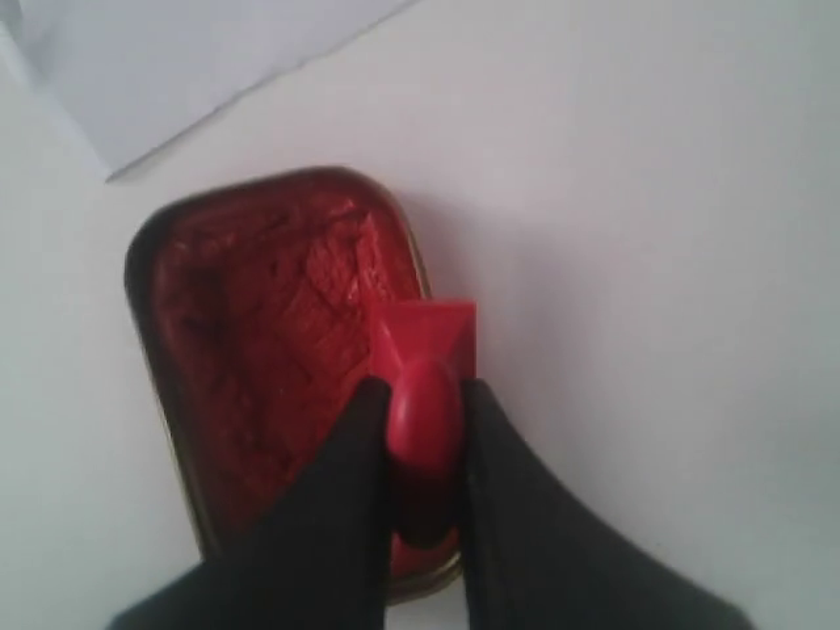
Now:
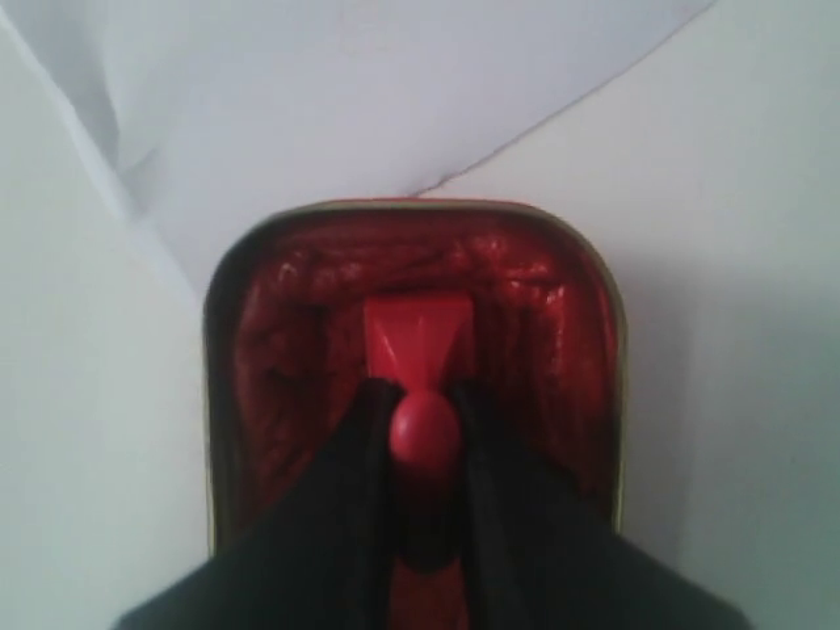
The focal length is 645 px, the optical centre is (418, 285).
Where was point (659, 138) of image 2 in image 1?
[479, 41]
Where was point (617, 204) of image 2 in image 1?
[444, 92]
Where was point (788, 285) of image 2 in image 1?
[563, 161]
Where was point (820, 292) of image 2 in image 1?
[585, 167]
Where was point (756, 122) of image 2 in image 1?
[550, 34]
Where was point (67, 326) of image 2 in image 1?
out of view
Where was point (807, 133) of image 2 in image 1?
[586, 44]
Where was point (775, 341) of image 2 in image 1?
[551, 203]
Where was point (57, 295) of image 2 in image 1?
out of view
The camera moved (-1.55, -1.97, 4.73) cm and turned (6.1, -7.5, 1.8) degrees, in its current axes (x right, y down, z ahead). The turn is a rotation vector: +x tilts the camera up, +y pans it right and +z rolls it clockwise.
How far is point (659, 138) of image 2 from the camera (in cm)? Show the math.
Same point in image 1: (479, 41)
Lens distortion: small
Corrected for the turn = (479, 41) rotated by (-6.1, 7.5, -1.8) degrees = (556, 110)
Shift in x = 556 − 659 = -103 px
Pixels from centre = 556 − 418 = 138 px
Depth = (focal length × move right − pixels from centre × move ahead) ÷ shift = (645 × (-1.55) − 138 × 4.73) ÷ (-103) = (-999.75 − 652.74) ÷ (-103) = -1652.49 ÷ (-103) = 16.0 cm
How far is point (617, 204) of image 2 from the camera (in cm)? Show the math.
Same point in image 1: (444, 92)
Lens distortion: small
Corrected for the turn = (444, 92) rotated by (-6.1, 7.5, -1.8) degrees = (523, 161)
Shift in x = 523 − 617 = -94 px
Pixels from centre = 523 − 418 = 105 px
Depth = (focal length × move right − pixels from centre × move ahead) ÷ shift = (645 × (-1.55) − 105 × 4.73) ÷ (-94) = (-999.75 − 496.65) ÷ (-94) = -1496.4 ÷ (-94) = 15.9 cm
